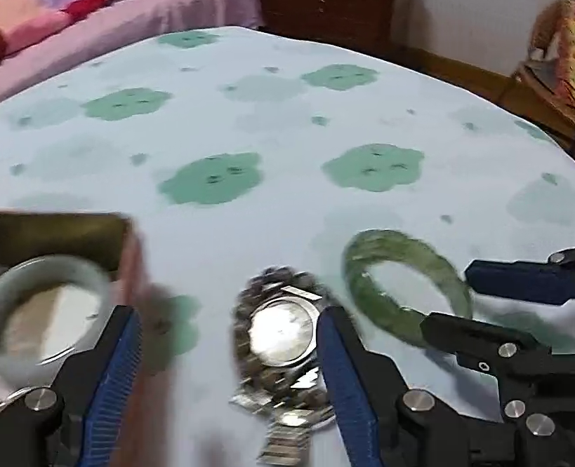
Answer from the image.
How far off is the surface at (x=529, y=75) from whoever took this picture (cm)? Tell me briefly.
90.2 cm or so.
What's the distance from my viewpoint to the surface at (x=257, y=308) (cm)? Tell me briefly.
Close to 18.9 cm.
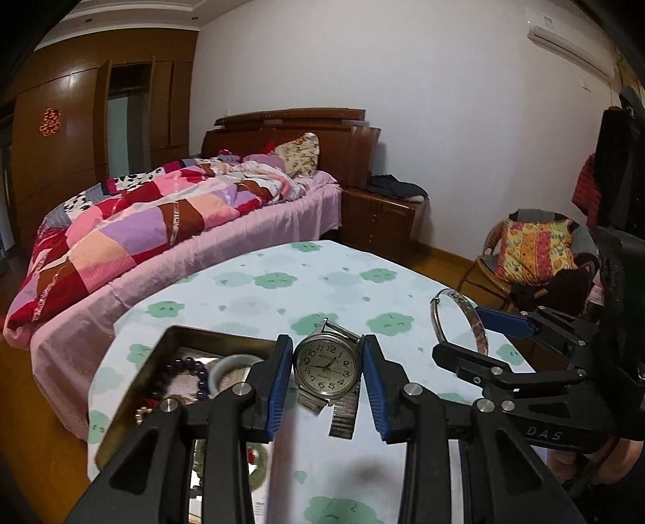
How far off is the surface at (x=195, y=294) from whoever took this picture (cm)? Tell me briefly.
36.2 cm or so.
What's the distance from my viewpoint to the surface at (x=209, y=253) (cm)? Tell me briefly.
Close to 88.9 cm.
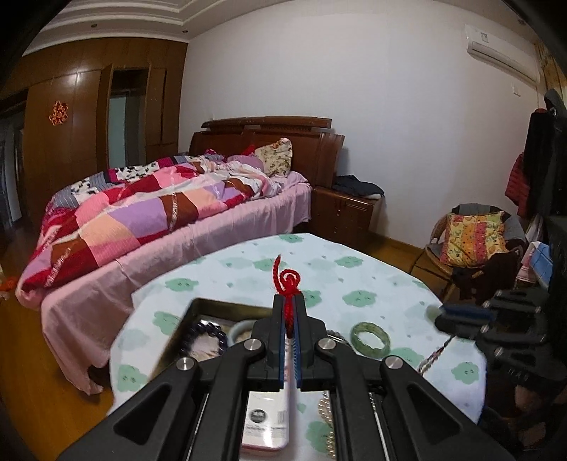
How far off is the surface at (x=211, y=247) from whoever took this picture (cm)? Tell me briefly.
100.4 cm or so.
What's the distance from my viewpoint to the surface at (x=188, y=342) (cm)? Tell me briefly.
Close to 26.7 cm.
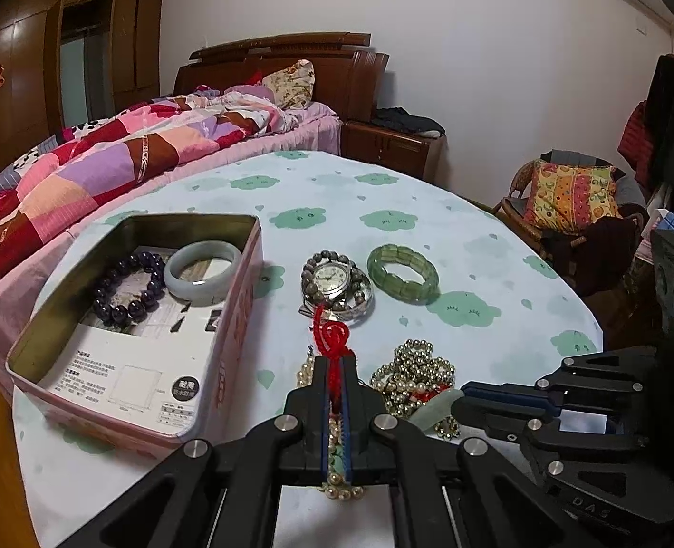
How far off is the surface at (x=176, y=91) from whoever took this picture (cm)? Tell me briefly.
210.5 cm or so.
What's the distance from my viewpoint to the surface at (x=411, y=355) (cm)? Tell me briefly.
Close to 19.4 cm.
